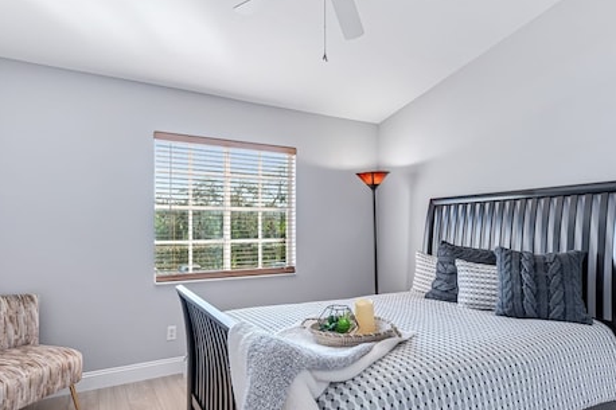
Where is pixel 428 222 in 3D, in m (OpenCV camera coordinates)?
(1.14, 0.17, 3.87)

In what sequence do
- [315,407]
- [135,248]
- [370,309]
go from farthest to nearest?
[135,248]
[370,309]
[315,407]

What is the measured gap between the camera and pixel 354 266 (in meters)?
4.50

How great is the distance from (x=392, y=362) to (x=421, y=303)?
4.39 ft

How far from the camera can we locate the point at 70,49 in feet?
9.71

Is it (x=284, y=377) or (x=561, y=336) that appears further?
(x=561, y=336)

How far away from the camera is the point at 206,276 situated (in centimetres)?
371

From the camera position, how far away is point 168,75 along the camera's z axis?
3.40 metres

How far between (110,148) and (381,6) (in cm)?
229

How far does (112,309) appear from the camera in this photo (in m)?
3.27

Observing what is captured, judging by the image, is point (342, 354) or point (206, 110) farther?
point (206, 110)

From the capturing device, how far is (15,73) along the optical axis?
3.04 metres

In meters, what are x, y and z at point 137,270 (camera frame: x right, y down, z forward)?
(-1.38, 0.54, 3.38)

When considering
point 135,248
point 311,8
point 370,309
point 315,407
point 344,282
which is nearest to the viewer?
point 315,407

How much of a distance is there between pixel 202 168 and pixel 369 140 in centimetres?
194

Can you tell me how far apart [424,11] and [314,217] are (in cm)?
212

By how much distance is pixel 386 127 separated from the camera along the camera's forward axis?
15.2ft

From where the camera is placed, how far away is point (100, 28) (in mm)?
2790

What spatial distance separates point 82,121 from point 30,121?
33cm

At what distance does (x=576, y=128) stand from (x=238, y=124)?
107 inches

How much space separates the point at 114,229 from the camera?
3.31 metres

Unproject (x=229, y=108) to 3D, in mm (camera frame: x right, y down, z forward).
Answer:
(-718, -881, 3851)

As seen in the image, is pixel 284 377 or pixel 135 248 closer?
pixel 284 377
